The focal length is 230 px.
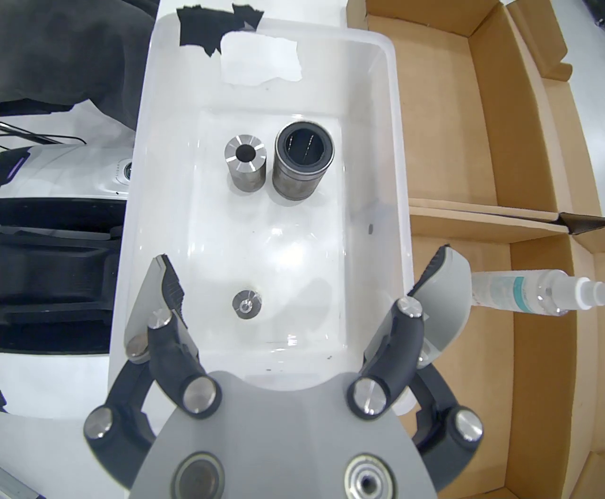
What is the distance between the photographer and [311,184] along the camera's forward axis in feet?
0.69

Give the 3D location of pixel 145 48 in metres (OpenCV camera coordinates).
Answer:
(-0.261, -0.338, 0.368)

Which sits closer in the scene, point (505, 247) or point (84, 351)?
point (505, 247)

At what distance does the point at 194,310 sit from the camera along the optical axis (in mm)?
228

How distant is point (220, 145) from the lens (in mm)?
255

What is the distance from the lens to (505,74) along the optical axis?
269 mm

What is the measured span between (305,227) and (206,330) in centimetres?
14.9

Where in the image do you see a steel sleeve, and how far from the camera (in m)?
[245,162], 0.203 m

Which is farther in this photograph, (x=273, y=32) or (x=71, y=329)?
(x=71, y=329)

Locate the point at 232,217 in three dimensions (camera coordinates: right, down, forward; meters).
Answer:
(-0.068, -0.025, 0.245)

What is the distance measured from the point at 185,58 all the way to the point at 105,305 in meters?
0.55

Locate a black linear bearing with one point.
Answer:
[302, 158]

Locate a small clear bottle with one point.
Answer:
(529, 288)

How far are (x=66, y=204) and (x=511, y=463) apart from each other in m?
0.85

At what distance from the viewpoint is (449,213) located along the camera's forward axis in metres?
0.20

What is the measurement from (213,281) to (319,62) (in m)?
0.24

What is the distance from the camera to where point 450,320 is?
0.279 feet

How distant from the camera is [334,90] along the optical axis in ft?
0.78

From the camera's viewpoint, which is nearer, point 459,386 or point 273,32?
point 273,32

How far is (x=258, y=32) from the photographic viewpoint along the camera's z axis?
0.18m
